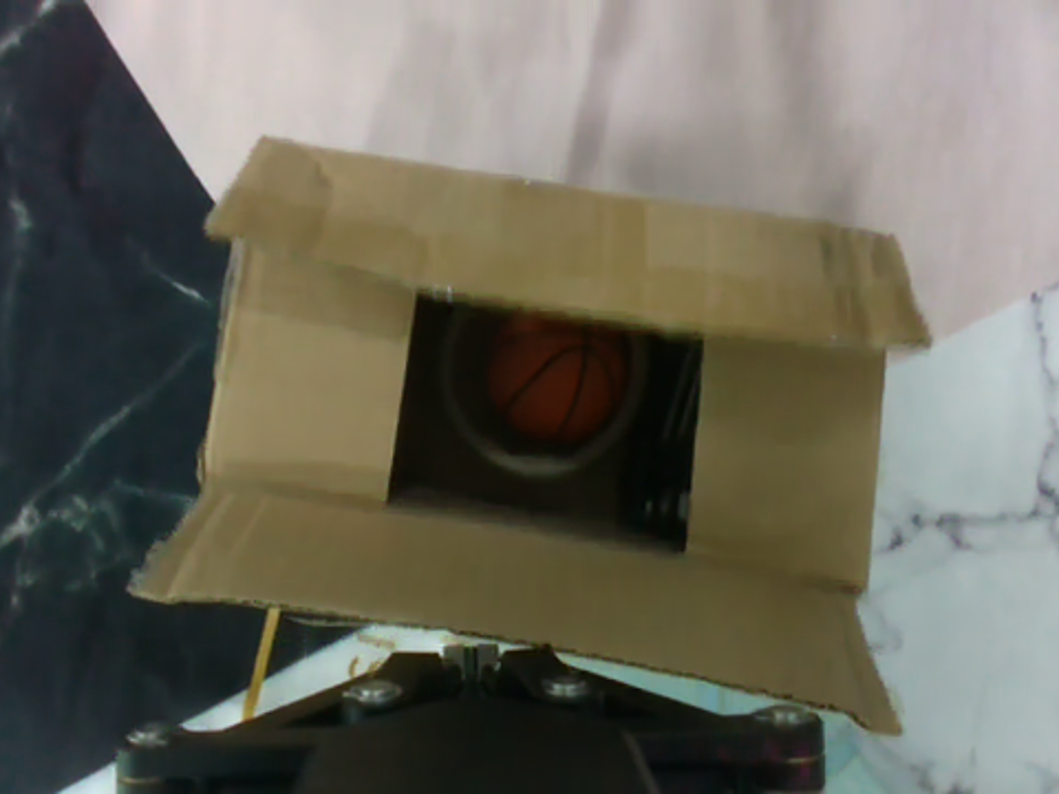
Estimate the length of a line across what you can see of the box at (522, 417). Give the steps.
Physical span ≈ 21.2 cm
Endpoints: (218, 362), (873, 481)
Span in the image = √((873 - 218)² + (481 - 362)²) = 666 px
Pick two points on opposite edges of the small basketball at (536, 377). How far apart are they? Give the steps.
Physical span ≈ 5.5 cm
Endpoints: (488, 370), (623, 392)
Span in the image = √((623 - 488)² + (392 - 370)²) = 137 px
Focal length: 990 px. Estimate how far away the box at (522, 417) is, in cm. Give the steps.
Distance = focal length × physical span / span in the image = 990 × 21.2 / 666 = 31.5 cm
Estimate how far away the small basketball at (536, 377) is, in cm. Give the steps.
Distance = focal length × physical span / span in the image = 990 × 5.5 / 137 = 39.7 cm
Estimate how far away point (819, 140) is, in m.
0.451
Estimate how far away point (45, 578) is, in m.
0.450
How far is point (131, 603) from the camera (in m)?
0.450
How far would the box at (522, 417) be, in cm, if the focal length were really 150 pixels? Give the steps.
Distance = focal length × physical span / span in the image = 150 × 21.2 / 666 = 4.8 cm
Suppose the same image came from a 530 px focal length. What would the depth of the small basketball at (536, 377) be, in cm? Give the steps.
Distance = focal length × physical span / span in the image = 530 × 5.5 / 137 = 21.3 cm
